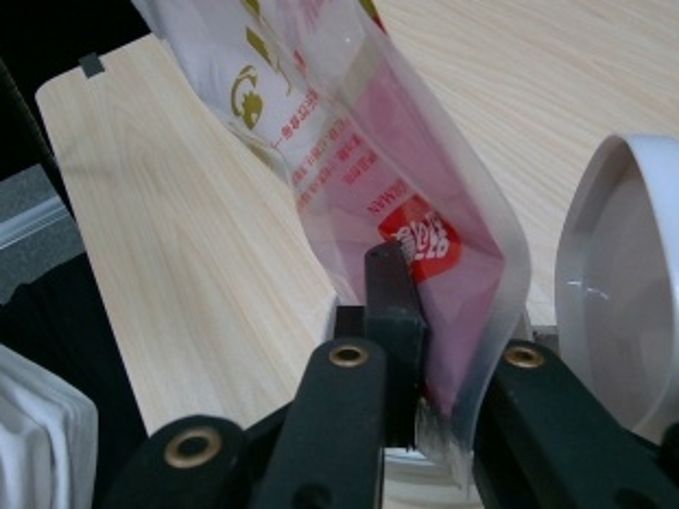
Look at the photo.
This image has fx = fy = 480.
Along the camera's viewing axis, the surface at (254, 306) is 31 cm out.
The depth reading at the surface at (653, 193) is 9 cm.
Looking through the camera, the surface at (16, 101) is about 44 cm away.
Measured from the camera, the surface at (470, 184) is 7 cm away.
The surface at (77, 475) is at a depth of 33 cm.
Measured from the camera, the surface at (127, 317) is 33 cm away.
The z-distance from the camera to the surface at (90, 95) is 50 cm.
